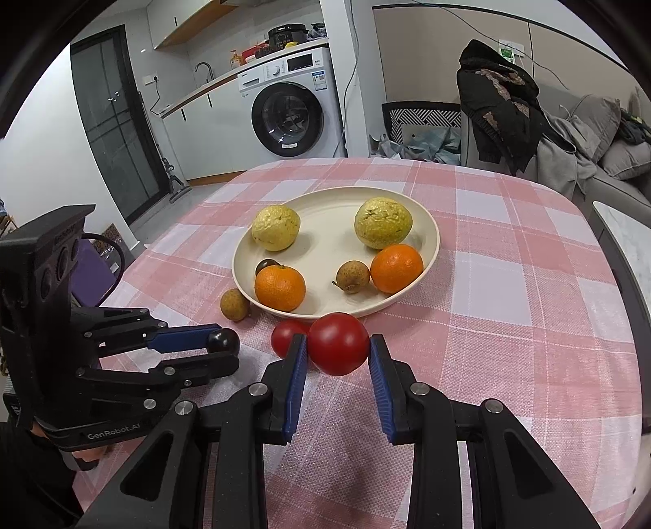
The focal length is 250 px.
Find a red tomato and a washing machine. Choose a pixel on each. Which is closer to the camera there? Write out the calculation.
Red tomato: at (337, 340), depth: about 11.2 cm
Washing machine: at (292, 131), depth: about 134.0 cm
Comparison: 11.2 < 134.0
Answer: red tomato
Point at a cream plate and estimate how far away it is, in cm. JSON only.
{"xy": [326, 241], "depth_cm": 26.0}
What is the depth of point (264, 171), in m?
0.491
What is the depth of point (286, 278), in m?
0.184
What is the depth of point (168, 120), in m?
1.533
